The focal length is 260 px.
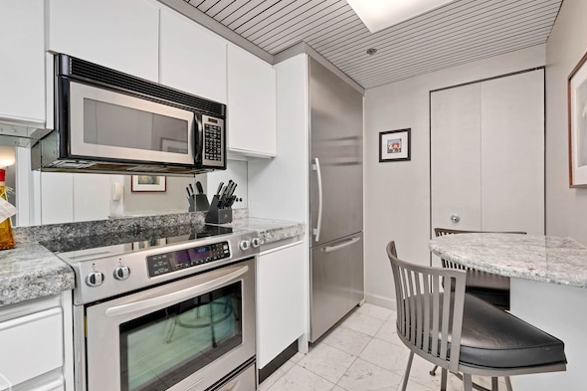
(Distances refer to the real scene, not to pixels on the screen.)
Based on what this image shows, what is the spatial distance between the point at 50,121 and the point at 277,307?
1568 millimetres

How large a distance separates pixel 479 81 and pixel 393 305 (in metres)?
2.32

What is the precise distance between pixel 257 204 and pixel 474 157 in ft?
6.56

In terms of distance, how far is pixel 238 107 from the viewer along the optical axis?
189 cm

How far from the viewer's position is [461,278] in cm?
89

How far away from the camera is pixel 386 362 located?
1.94m

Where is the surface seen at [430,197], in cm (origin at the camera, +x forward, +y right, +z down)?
(256, 135, 2)

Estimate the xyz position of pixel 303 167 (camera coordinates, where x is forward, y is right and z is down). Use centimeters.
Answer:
(206, 9, -22)

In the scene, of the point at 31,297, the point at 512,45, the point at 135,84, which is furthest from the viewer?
the point at 512,45

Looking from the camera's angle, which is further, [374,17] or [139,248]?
[374,17]

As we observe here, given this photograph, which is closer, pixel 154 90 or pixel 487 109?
pixel 154 90

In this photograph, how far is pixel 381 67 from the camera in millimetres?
2444

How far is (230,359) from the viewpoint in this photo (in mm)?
1445

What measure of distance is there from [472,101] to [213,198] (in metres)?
2.41

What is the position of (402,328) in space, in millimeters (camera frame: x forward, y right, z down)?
(1135, 473, 575)

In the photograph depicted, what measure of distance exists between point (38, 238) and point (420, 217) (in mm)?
2857

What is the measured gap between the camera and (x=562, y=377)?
1006 millimetres

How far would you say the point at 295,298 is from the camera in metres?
1.97

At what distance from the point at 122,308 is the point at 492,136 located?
2837 mm

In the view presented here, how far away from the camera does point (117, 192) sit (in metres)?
1.63

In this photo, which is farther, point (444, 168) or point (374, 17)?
point (444, 168)

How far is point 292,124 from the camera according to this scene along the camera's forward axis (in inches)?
83.5

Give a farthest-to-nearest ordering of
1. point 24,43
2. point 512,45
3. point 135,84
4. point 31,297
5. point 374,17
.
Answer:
1. point 512,45
2. point 374,17
3. point 135,84
4. point 24,43
5. point 31,297
